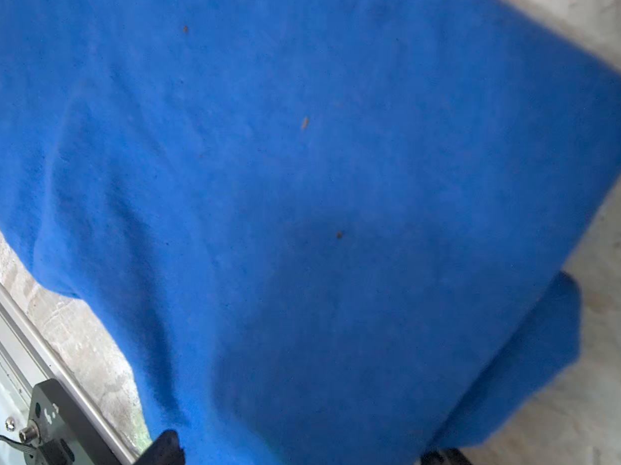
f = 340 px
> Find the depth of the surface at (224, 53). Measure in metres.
0.108 metres from the camera.
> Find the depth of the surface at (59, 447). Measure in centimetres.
About 18.9 centimetres from the camera.
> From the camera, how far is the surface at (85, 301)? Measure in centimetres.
The depth is 13.5 centimetres.
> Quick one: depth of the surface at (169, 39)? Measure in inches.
I'd say 4.6 inches.
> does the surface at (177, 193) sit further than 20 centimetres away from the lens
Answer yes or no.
no
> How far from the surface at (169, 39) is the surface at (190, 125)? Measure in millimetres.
Close to 28 millimetres.
